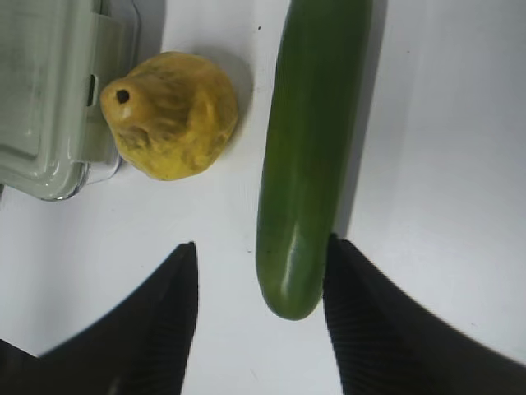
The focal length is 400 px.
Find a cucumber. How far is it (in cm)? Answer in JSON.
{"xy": [324, 40], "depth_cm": 18.1}
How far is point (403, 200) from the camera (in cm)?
20.7
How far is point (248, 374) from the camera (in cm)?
25.8
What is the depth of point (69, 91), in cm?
23.0
